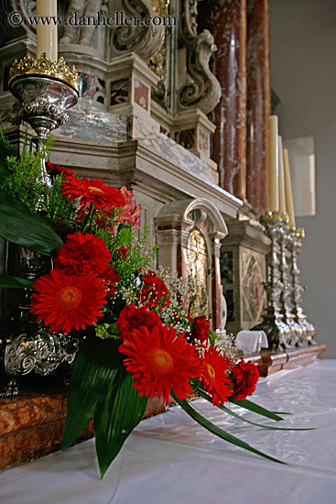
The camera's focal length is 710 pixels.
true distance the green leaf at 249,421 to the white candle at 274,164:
4.2 feet.
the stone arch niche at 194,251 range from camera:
7.3 feet.
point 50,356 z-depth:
4.4 feet.
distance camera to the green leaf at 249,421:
4.8 feet.
